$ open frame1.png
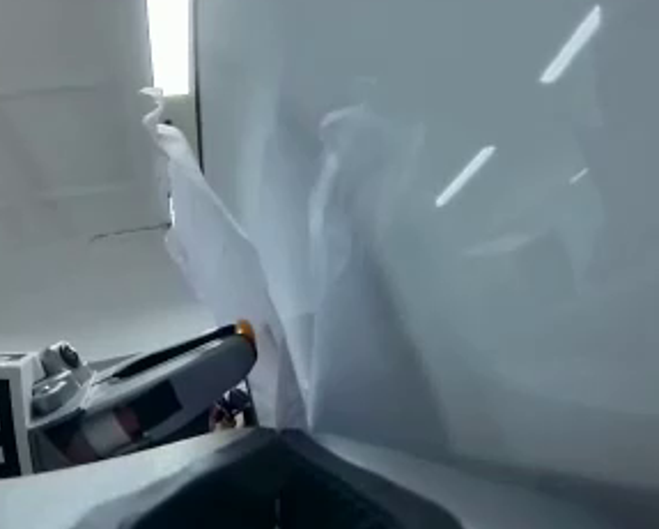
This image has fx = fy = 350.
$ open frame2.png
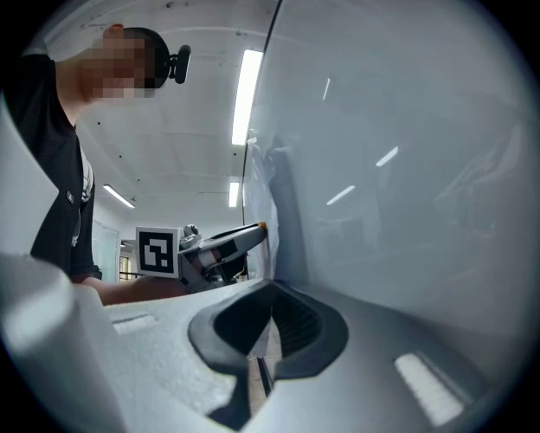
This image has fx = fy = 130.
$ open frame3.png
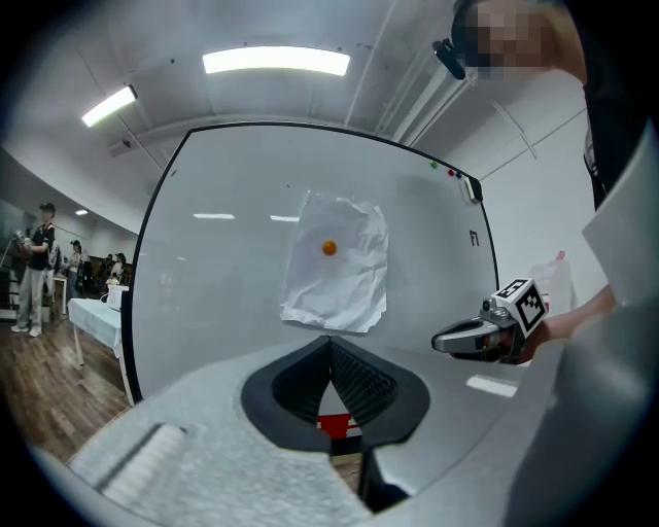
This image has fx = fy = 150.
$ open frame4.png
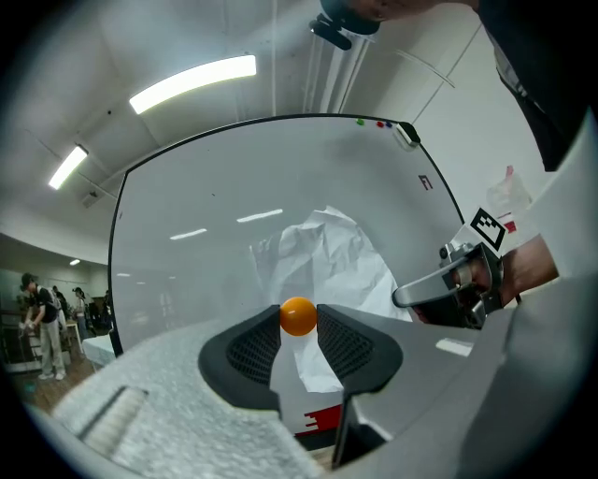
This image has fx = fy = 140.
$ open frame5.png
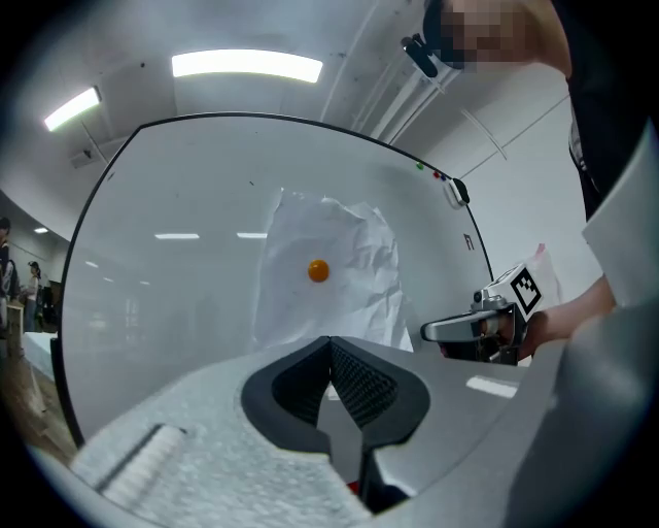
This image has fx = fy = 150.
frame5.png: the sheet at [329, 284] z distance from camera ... 0.2 m.
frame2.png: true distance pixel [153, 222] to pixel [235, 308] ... 5.5 m.
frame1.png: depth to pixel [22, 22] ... 1.4 m.
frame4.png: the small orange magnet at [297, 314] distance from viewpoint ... 0.1 m.
